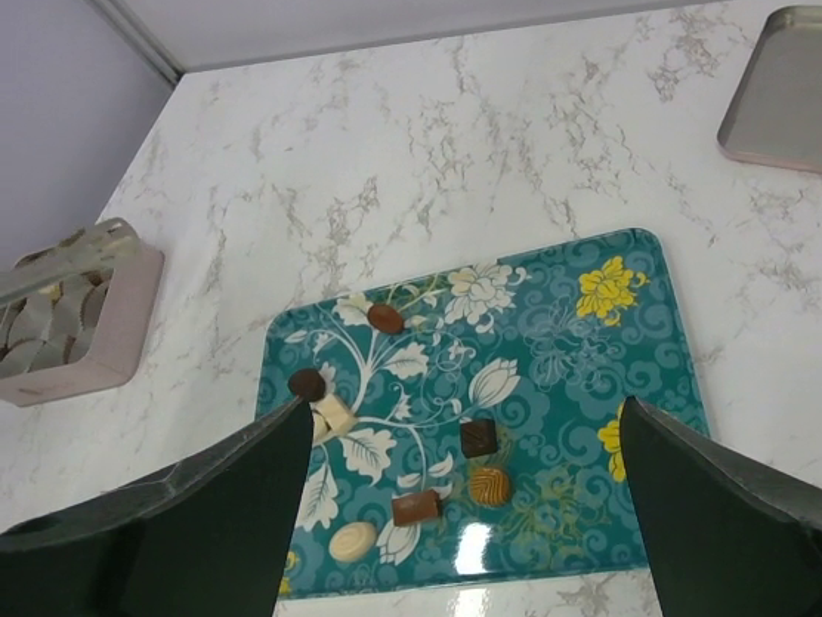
To grab the dark round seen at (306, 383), should the gripper head right or left in the camera's view? Answer in JSON. Answer: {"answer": "left"}
From the wrist camera's view, on which side of the gripper, left or right, could another object sit without sharing the dark round's side? Answer in JSON. Answer: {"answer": "right"}
